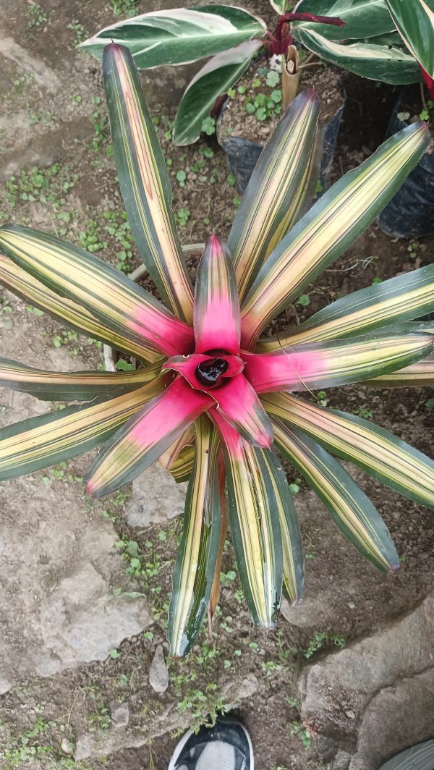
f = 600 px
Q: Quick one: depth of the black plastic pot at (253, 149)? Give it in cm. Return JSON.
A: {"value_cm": 78.2}
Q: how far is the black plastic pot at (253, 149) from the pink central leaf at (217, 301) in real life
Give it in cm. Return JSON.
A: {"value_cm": 37.6}
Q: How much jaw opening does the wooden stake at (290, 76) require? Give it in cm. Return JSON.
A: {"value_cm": 1.9}
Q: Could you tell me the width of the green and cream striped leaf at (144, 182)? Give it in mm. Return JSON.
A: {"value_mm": 44}
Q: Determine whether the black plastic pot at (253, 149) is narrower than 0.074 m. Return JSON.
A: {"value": false}
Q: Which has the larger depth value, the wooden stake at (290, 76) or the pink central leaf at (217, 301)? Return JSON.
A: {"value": "wooden stake"}
